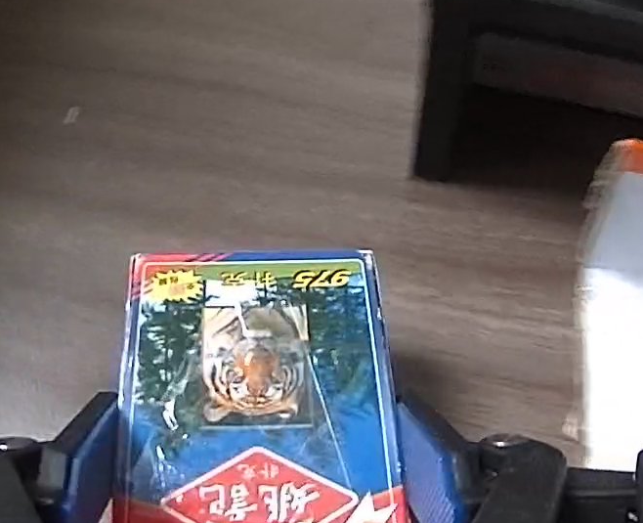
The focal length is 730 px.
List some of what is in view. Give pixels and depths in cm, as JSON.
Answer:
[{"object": "playing-card box", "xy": [262, 430], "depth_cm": 13.1}, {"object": "black riser", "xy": [563, 10], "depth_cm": 20.0}]

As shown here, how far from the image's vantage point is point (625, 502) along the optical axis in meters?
0.09

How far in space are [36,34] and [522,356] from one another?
0.26 meters

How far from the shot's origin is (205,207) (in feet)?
0.80

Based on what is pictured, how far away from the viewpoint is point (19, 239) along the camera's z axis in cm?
23.1

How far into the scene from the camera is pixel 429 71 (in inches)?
8.87

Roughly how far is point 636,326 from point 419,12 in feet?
0.62

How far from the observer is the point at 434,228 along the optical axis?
240 millimetres

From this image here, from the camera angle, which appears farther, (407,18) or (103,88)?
(407,18)

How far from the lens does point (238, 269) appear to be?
154 millimetres

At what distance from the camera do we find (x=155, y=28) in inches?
12.50

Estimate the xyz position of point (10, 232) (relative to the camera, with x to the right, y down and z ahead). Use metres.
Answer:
(-0.106, -0.010, 0.233)

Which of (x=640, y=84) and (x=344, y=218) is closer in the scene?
(x=344, y=218)

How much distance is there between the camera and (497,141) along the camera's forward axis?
0.884 feet

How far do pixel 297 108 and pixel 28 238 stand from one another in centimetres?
11.4

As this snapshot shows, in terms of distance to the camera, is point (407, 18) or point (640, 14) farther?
point (407, 18)

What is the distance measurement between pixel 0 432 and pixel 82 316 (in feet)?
0.15

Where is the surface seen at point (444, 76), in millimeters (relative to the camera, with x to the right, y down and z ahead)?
(40, -58, 225)
